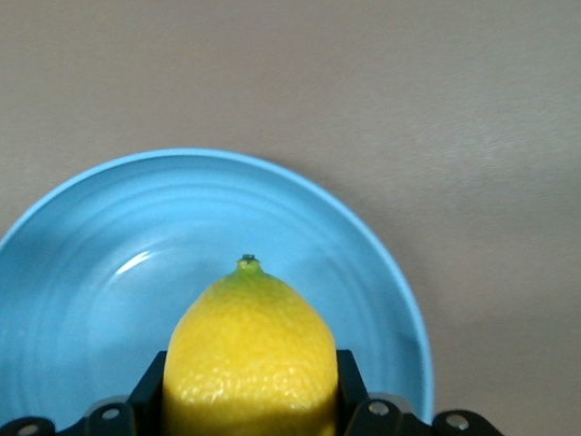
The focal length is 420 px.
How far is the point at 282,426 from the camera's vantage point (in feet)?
0.369

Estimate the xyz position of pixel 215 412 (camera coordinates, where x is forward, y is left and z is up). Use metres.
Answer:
(0.113, 0.021, -0.053)

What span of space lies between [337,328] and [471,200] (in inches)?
3.30

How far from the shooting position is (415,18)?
0.187 m

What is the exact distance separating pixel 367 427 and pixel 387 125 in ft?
0.426

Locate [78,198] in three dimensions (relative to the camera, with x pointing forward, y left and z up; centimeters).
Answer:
(17.6, 9.1, 0.8)

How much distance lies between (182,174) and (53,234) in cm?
6.2

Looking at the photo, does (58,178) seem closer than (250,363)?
No

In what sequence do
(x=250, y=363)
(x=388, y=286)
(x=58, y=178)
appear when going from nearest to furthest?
(x=250, y=363), (x=388, y=286), (x=58, y=178)

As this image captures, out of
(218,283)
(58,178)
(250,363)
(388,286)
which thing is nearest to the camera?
(250,363)

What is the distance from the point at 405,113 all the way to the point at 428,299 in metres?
0.086

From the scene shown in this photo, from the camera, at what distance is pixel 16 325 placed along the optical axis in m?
0.178

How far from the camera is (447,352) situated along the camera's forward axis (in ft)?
0.636

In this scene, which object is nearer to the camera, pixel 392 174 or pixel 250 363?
pixel 250 363

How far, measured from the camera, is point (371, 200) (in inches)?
7.54

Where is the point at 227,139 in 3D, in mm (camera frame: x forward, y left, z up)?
(192, 29, 36)

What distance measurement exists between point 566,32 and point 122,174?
8.08 inches

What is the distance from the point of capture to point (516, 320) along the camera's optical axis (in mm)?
192

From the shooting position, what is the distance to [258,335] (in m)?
0.123

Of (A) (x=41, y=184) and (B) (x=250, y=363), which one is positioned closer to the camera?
(B) (x=250, y=363)

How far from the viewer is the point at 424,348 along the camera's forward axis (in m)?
0.168

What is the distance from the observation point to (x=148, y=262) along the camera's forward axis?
18.5cm

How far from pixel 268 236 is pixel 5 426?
11.0cm
